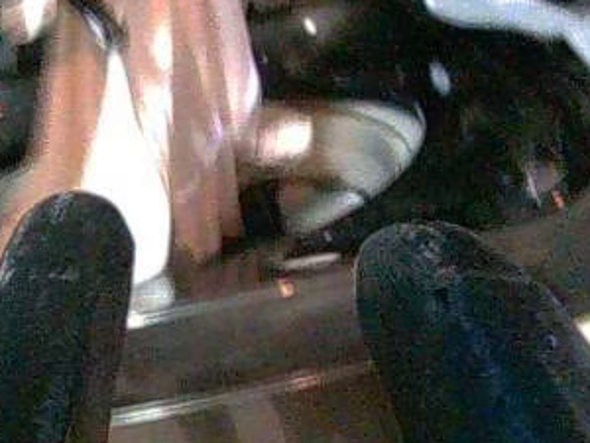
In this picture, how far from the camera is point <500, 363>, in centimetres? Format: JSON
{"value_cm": 7.3}
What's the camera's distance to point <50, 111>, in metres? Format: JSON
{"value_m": 0.455}
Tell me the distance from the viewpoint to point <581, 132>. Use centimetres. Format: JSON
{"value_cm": 44.6}
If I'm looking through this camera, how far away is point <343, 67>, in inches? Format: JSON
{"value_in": 28.0}
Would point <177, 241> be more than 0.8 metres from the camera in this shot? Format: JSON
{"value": false}
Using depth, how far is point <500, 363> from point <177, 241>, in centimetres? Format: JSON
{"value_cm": 39.6}
